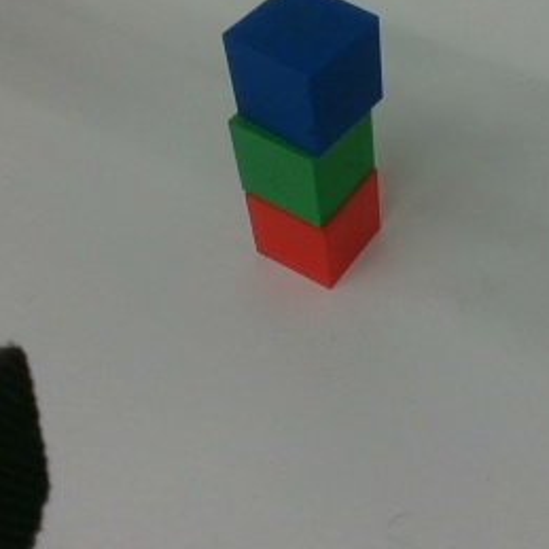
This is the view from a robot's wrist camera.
[INFO] estimated width of the blue cube at (302,47): 7 cm.
